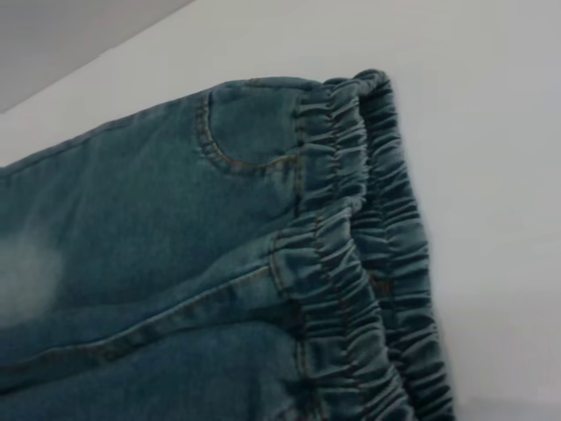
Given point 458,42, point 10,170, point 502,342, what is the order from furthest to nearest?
1. point 10,170
2. point 458,42
3. point 502,342

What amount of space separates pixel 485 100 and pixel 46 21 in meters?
0.359

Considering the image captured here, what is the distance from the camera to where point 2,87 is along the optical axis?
50.1cm

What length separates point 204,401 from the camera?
0.273m

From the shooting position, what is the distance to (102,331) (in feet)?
1.011

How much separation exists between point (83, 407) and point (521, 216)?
0.831ft

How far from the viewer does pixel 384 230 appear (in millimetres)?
273

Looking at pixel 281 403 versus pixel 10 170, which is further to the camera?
pixel 10 170

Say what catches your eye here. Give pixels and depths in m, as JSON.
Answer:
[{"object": "waistband", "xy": [368, 246], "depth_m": 0.270}]

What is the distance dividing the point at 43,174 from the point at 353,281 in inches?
11.92

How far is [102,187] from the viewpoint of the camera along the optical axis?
15.48 inches

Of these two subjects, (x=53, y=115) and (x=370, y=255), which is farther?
(x=53, y=115)

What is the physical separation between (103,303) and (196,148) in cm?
11.7

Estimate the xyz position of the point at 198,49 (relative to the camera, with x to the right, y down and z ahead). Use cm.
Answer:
(-6.9, -12.8, 41.9)

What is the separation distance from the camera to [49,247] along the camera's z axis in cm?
39.7

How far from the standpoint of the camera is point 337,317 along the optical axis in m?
0.255

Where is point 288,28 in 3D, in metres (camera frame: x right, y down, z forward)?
(0.002, -0.130, 0.377)

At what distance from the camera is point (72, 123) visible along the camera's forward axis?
0.462m
